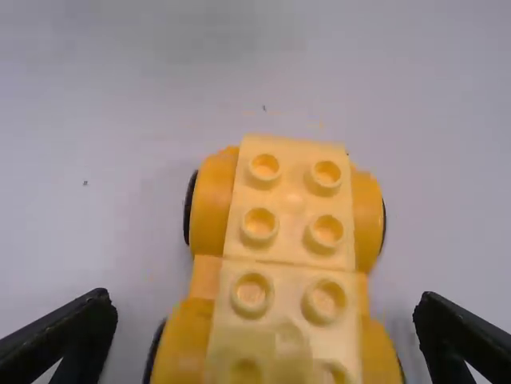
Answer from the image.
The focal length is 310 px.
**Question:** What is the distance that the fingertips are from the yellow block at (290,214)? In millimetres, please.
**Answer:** About 35 millimetres

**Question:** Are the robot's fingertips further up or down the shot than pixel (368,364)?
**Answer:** Up

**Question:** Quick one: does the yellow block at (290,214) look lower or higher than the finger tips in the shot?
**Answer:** Higher

